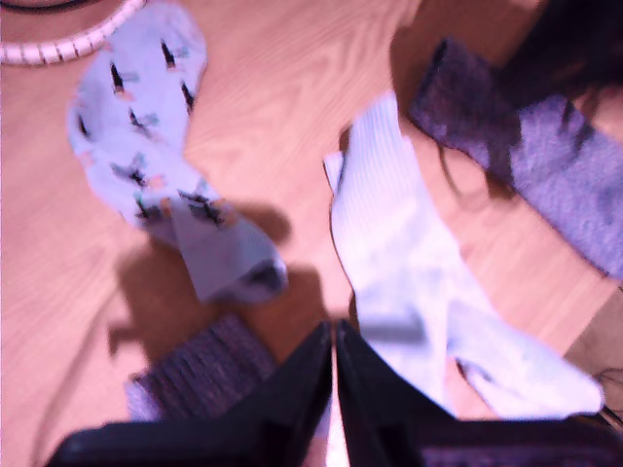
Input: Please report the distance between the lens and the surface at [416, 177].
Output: 13.0 in.
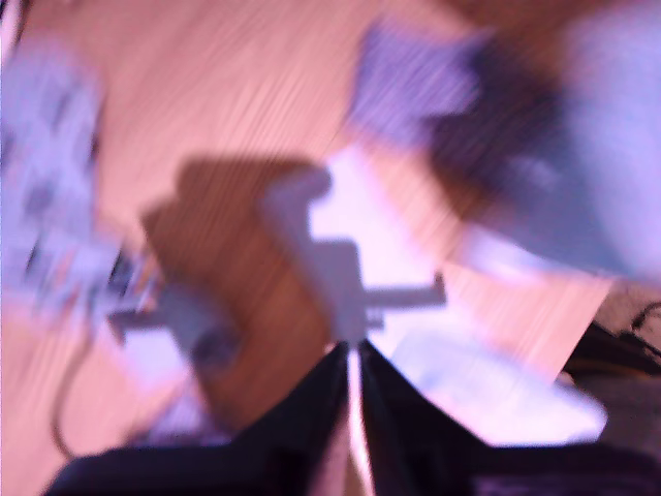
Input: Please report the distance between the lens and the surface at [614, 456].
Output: 2.2 in.
